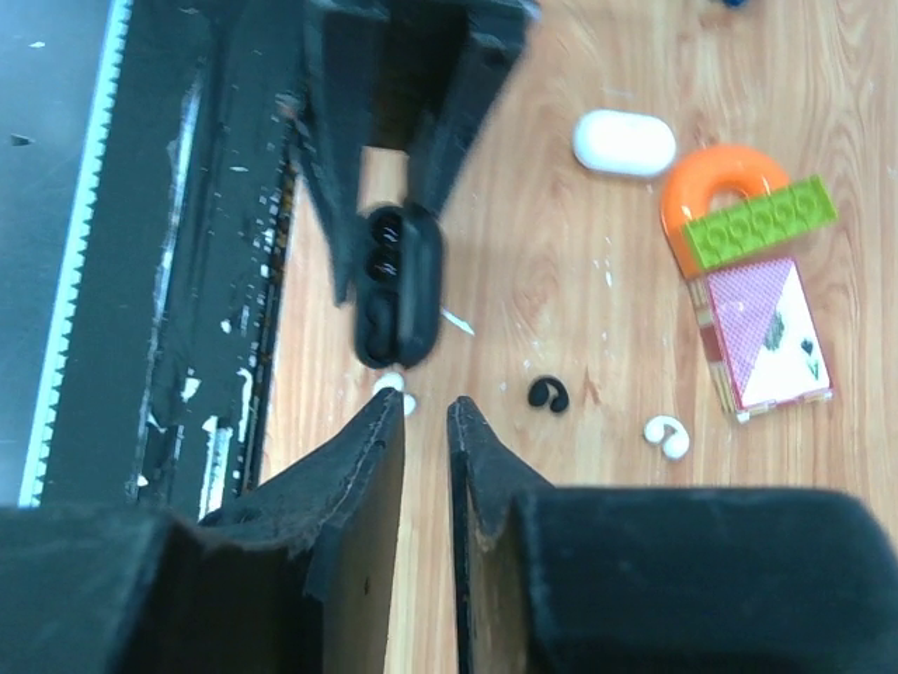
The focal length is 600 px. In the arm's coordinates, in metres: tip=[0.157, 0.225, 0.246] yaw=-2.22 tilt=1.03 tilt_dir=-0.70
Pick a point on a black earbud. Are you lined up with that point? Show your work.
Black earbud: pixel (547, 382)
Going straight down, the gripper lands at: (410, 418)
Gap right in the picture ≈ 0.087 m
Gap up in the picture ≈ 0.022 m
Picture right, in the arm's axes = (cos(yaw), sin(yaw)) = (cos(-2.22), sin(-2.22)) = (-0.605, -0.797)
Picture up, in the arm's axes = (-sin(yaw), cos(yaw)) = (0.797, -0.605)
Move = gap right * picture right + gap up * picture up = 0.087 * (-0.605, -0.797) + 0.022 * (0.797, -0.605) = (-0.035, -0.083) m
Target = tip + move = (0.157, 0.225) + (-0.035, -0.083) = (0.122, 0.142) m
Distance to move = sqrt((-0.035)^2 + (-0.083)^2) = 0.090 m
Lined up (within 0.02 m)? 0.090 >= 0.02, so no
